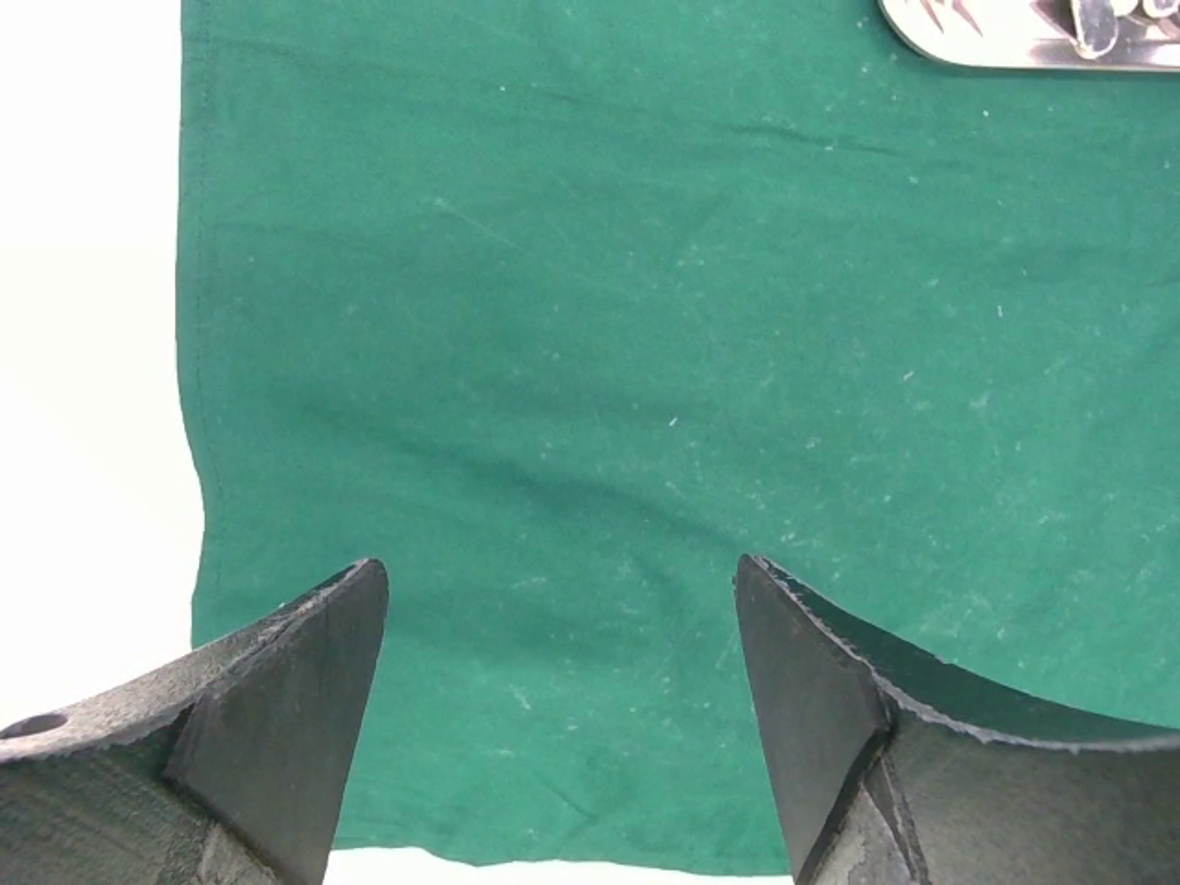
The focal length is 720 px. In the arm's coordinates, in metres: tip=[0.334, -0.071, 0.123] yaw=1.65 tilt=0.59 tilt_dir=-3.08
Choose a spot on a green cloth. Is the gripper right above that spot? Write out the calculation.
Green cloth: pixel (583, 303)
Spot straight below the gripper: (570, 442)
Gap right in the picture ~ 0.005 m
Gap up in the picture ~ 0.048 m
Picture right, in the arm's axes = (cos(yaw), sin(yaw)) = (cos(1.65), sin(1.65)) = (-0.079, 0.997)
Picture up, in the arm's axes = (-sin(yaw), cos(yaw)) = (-0.997, -0.079)
Move = gap right * picture right + gap up * picture up = 0.005 * (-0.079, 0.997) + 0.048 * (-0.997, -0.079) = (-0.048, 0.001) m
Goal = tip + move = (0.334, -0.071) + (-0.048, 0.001) = (0.286, -0.070) m
Length of the move = sqrt((-0.048)**2 + 0.001**2) = 0.048 m
Lined up (within 0.02 m)? 0.048 >= 0.02, so no
